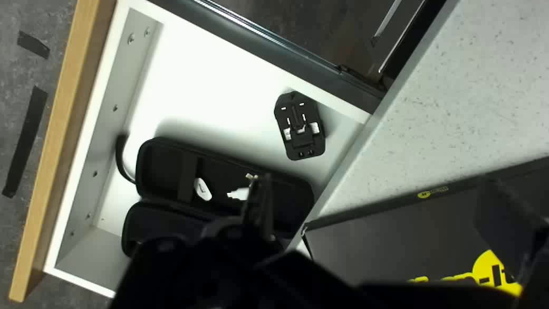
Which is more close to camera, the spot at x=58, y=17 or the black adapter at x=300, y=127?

The black adapter at x=300, y=127.

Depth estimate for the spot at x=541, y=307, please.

0.076 m.

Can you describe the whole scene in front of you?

I'm looking down into an open white drawer with a wood-coloured front edge. Inside are an open black zip-up style case with small white items in it and a separate black plastic piece with slots and cutouts. To the right are a pale speckled surface and a dark item with yellow markings, and dark gripper parts show along the bottom.

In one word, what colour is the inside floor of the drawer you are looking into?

White

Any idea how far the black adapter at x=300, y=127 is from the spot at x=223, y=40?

0.146 m.

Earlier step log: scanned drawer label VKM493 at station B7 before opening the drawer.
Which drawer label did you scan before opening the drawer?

The drawer label I scanned was VKM493.

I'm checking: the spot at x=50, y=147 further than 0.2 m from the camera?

Yes.

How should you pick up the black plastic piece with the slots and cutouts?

Grip it gently by its opposite sides.

